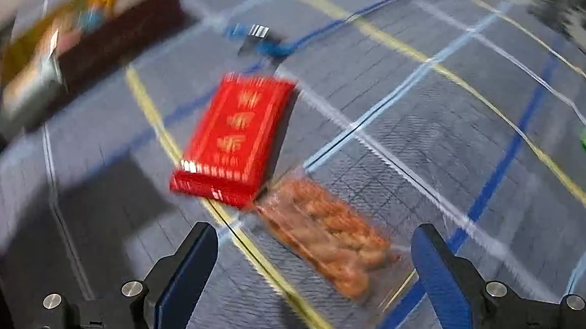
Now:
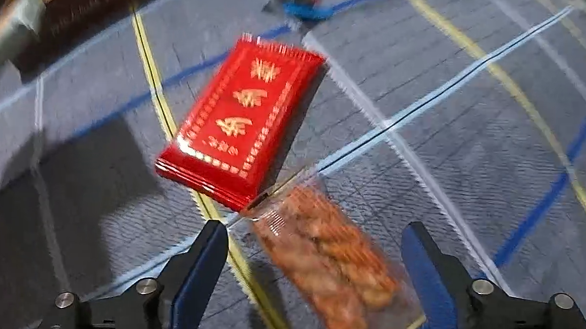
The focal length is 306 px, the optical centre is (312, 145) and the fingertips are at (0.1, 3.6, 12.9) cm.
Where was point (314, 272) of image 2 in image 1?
[315, 241]
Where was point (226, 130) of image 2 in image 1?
[225, 148]
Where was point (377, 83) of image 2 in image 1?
[341, 96]
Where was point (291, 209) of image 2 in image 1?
[288, 194]
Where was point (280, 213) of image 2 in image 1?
[280, 198]
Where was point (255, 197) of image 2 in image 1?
[257, 192]
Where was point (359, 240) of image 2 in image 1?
[347, 211]
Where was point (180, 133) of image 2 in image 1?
[185, 157]
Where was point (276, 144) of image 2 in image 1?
[268, 152]
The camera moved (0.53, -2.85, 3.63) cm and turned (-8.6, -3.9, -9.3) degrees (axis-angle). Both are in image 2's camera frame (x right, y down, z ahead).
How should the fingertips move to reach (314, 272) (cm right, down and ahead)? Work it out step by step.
In image 1: (315, 241)
Lens distortion: small
Without the rotation = (315, 241) rotated by (8.6, 3.9, 9.3) degrees = (324, 194)
Shift in y = 194 - 272 = -78 px
Pixels from centre = 194 - 145 = 49 px
Depth = (focal length · move down - pixels from centre · move ahead) / shift = (306 · (-2.85) - 49 · 3.63) / (-78) = (-872.1 - 177.87) / (-78) = -1049.97 / (-78) = 13.5 cm
Right of the camera ≈ 0.1 cm
Down from the camera ≈ 6.0 cm
Offset = (right, down, depth) - fingertips = (0.1, 6.0, 13.5) - (0.1, 3.6, 12.9) = (0.0, 2.4, 0.6) cm
If I closed now, would that point be between the fingertips? no
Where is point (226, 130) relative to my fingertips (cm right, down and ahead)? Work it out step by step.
In image 1: (225, 148)
Lens distortion: small
Without the rotation = (225, 148) rotated by (8.6, 3.9, 9.3) degrees = (250, 90)
Shift in y = 90 - 130 = -40 px
Pixels from centre = 90 - 145 = -55 px
Depth = (focal length · move down - pixels from centre · move ahead) / shift = (306 · (-2.85) - (-55) · 3.63) / (-40) = (-872.1 - (-199.65)) / (-40) = -672.45 / (-40) = 16.8 cm
Right of the camera ≈ -4.9 cm
Down from the camera ≈ -0.8 cm
Offset = (right, down, depth) - fingertips = (-4.9, -0.8, 16.8) - (0.1, 3.6, 12.9) = (-5.0, -4.4, 3.9) cm
If I closed now, would that point be between the fingertips? no
